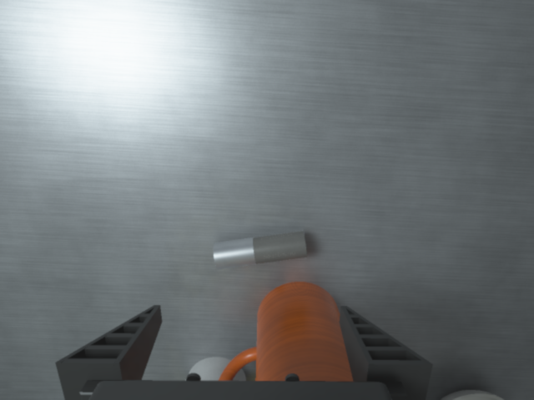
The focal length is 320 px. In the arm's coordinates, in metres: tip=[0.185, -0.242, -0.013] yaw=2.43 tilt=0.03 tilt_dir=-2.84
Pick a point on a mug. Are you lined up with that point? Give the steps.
Mug: at (296, 337)
Spot straight below the gripper: (254, 242)
Gap right in the picture ≈ 0.027 m
Gap up in the picture ≈ -0.044 m
Picture right, in the arm's axes = (cos(yaw), sin(yaw)) = (cos(2.43), sin(2.43)) = (-0.757, 0.653)
Picture up, in the arm's axes = (-sin(yaw), cos(yaw)) = (-0.653, -0.757)
Move = gap right * picture right + gap up * picture up = 0.027 * (-0.757, 0.653) + (-0.044) * (-0.653, -0.757) = (0.008, 0.051) m
Target = tip + move = (0.185, -0.242) + (0.008, 0.051) = (0.193, -0.191) m
Distance to move = sqrt(0.008^2 + 0.051^2) = 0.052 m
Lined up (within 0.02 m)? 0.052 >= 0.02, so no
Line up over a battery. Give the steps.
Battery: at (259, 250)
Spot straight below the gripper: (254, 242)
Gap right in the picture ≈ 0.004 m
Gap up in the picture ≈ -0.005 m
Picture right, in the arm's axes = (cos(yaw), sin(yaw)) = (cos(2.43), sin(2.43)) = (-0.757, 0.653)
Picture up, in the arm's axes = (-sin(yaw), cos(yaw)) = (-0.653, -0.757)
Move = gap right * picture right + gap up * picture up = 0.004 * (-0.757, 0.653) + (-0.005) * (-0.653, -0.757) = (0.000, 0.006) m
Target = tip + move = (0.185, -0.242) + (0.000, 0.006) = (0.185, -0.236) m
Distance to move = sqrt(0.000^2 + 0.006^2) = 0.006 m
Lined up before moving (within 0.02 m)? 0.006 < 0.02, so yes
